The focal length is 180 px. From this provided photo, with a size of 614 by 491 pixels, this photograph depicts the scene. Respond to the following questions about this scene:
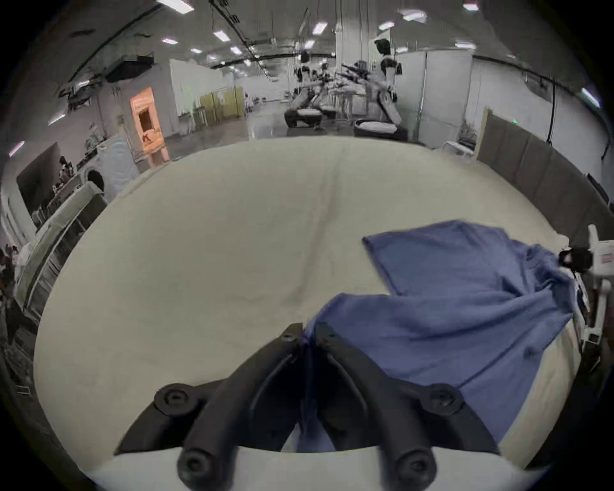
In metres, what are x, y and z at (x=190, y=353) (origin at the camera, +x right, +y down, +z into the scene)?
(-0.123, 0.113, 0.144)

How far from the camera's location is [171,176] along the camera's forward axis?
507mm

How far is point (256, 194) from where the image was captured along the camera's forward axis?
35.0cm

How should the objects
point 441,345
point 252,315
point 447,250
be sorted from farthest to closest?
point 447,250 > point 252,315 > point 441,345

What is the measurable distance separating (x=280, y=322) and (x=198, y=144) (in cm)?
462.0

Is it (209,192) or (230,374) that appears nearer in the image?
(230,374)

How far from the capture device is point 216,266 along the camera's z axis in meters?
0.23

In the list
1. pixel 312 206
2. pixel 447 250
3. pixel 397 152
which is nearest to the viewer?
pixel 447 250

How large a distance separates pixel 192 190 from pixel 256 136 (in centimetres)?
325.7

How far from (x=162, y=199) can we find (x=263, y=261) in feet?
1.32

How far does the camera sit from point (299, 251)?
0.788 feet

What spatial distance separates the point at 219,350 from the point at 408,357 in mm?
177

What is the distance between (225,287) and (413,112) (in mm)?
3765

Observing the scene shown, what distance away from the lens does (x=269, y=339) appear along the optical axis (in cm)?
16.0

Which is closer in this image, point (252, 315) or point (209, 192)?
point (252, 315)

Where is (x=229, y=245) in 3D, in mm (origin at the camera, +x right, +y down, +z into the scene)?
(-113, -1, 251)

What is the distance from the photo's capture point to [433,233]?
0.25 metres

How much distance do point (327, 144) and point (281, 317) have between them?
24.54 inches

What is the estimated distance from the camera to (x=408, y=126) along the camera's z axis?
8.374 ft

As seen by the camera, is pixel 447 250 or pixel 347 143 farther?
pixel 347 143

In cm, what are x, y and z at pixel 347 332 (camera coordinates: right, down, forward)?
(3.4, 7.3, 13.9)

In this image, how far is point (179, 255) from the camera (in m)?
0.24

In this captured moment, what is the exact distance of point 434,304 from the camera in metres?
0.15
